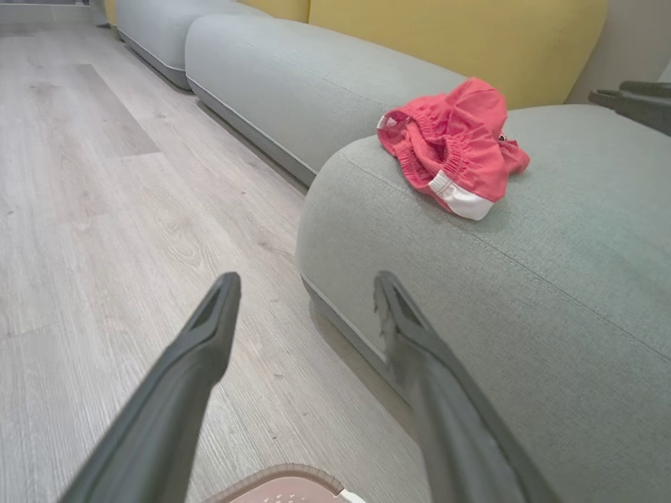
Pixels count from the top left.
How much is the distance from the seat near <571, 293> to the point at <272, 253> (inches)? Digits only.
24.0
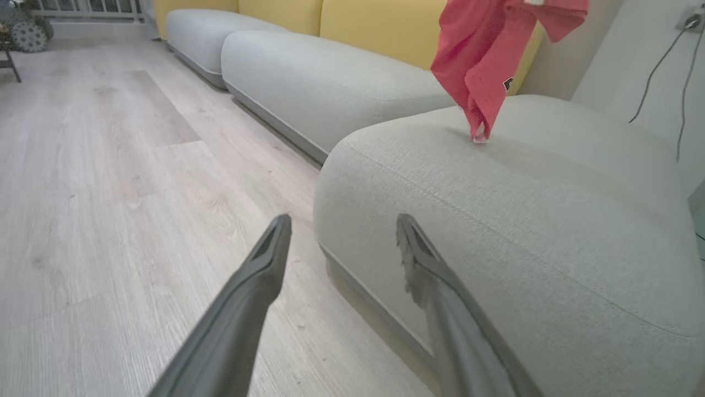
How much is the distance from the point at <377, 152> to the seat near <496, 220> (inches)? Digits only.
8.2
